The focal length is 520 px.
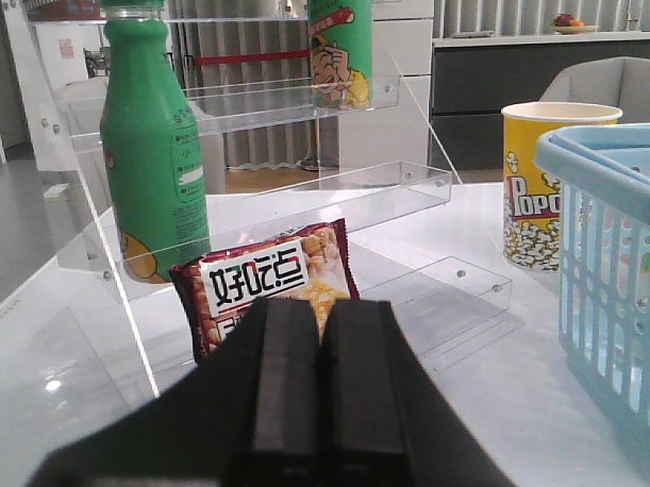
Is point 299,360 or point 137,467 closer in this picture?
point 137,467

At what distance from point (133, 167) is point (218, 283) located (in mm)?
96

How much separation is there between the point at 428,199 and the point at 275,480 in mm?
479

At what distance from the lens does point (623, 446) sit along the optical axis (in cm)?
35.8

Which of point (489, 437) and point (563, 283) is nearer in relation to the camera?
point (489, 437)

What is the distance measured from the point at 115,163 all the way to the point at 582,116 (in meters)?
0.496

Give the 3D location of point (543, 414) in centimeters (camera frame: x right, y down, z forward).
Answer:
(15.9, 12.4, 39.0)

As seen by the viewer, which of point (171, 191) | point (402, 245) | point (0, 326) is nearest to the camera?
point (171, 191)

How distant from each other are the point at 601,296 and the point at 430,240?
343 millimetres

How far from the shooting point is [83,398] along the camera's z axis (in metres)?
0.424

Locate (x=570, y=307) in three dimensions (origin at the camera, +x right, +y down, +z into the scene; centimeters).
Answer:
(19.3, 5.0, 41.6)

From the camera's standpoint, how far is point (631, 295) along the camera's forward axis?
32.6cm

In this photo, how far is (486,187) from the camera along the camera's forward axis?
2.958 ft

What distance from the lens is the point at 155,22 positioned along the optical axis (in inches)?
13.09

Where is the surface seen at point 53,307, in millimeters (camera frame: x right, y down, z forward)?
(-290, 68, 564)

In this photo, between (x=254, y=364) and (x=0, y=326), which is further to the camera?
(x=0, y=326)

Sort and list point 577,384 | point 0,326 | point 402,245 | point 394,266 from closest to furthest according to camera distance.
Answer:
point 577,384
point 0,326
point 394,266
point 402,245

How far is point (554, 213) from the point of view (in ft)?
1.860

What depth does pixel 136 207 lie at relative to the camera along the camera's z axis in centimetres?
35.9

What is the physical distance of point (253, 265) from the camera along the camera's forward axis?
367 millimetres

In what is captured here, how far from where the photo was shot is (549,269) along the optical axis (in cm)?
59.8

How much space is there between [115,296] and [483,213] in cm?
58.4

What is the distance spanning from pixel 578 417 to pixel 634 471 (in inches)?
2.06
